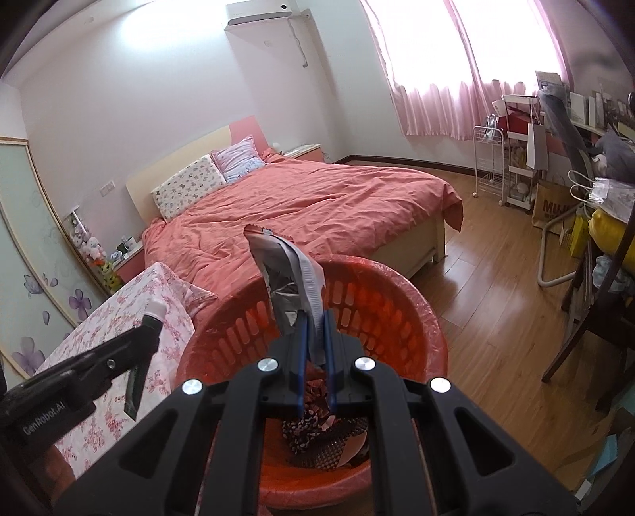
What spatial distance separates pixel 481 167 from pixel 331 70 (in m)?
2.093

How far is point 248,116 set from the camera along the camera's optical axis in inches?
87.68

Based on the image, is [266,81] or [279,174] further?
[266,81]

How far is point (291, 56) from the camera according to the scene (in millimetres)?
2175

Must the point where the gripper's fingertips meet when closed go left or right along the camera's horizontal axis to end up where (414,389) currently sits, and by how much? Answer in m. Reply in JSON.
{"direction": "right", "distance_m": 0.032}

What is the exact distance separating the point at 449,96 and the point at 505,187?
0.912 meters

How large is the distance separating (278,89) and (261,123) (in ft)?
1.585

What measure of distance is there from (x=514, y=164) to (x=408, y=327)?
70.83 inches

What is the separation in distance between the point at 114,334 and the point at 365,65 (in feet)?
9.664

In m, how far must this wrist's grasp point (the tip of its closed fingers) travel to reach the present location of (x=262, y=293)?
0.210

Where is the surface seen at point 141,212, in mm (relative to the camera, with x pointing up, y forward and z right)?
(453, 1882, -1687)

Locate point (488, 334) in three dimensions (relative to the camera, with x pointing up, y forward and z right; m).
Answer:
(-0.312, 0.794, 0.715)

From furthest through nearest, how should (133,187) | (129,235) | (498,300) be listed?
(129,235) > (133,187) > (498,300)

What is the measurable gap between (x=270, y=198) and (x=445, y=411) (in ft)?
4.726

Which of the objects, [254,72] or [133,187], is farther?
[254,72]

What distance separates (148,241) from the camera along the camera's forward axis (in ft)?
5.418

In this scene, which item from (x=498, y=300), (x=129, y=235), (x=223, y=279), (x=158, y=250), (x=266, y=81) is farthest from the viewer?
(x=266, y=81)

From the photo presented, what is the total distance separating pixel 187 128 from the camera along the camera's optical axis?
6.380 ft

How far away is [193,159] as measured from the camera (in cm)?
201.4

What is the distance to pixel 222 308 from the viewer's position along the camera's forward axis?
295 millimetres

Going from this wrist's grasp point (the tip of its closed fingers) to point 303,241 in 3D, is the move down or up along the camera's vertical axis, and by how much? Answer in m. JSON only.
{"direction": "up", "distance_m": 0.099}

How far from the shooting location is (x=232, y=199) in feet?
5.489

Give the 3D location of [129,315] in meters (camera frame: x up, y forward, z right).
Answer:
(-0.102, 0.342, -0.340)

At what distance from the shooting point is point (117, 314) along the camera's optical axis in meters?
0.362

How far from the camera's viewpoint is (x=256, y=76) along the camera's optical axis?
6.882 ft

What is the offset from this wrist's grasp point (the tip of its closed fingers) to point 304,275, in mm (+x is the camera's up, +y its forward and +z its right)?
(29, -8, -7)
